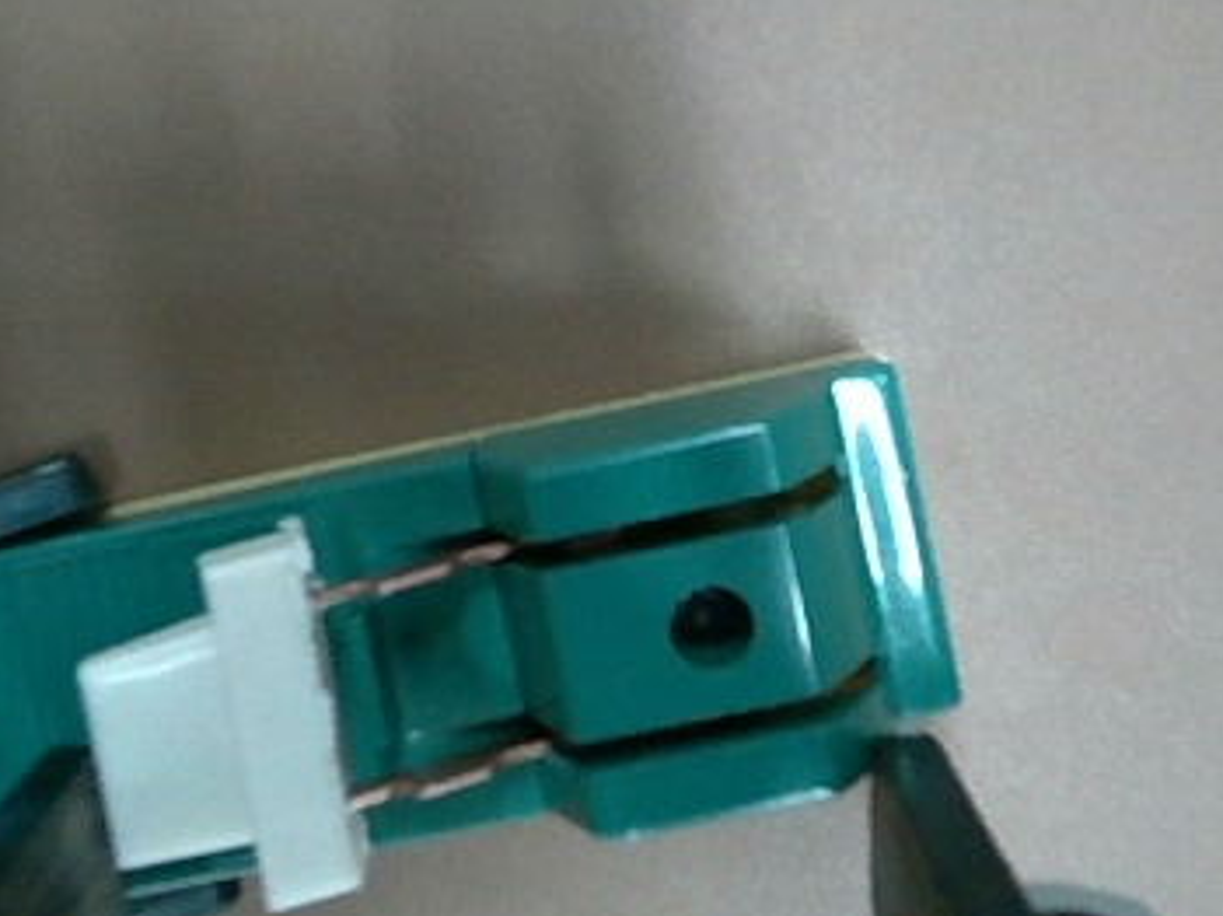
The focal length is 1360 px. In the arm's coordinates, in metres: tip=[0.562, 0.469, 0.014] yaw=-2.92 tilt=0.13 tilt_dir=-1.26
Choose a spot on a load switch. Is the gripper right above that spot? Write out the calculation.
Load switch: pixel (508, 631)
Going straight down, the gripper lands at: (500, 794)
Offset right in the image ≈ 0.002 m
Offset up in the image ≈ 0.022 m
Image right, in the arm's axes = (cos(yaw), sin(yaw)) = (cos(-2.92), sin(-2.92)) = (-0.976, -0.220)
Image up, in the arm's axes = (-sin(yaw), cos(yaw)) = (0.220, -0.976)
Move = offset right × image right + offset up × image up = 0.002 × (-0.976, -0.220) + 0.022 × (0.220, -0.976) = (0.003, -0.022) m
Target = tip + move = (0.562, 0.469) + (0.003, -0.022) = (0.565, 0.447) m
Length of the move = √(0.003² + (-0.022)²) = 0.022 m
Lined up (within 0.02 m)? 0.022 ≥ 0.02, so no
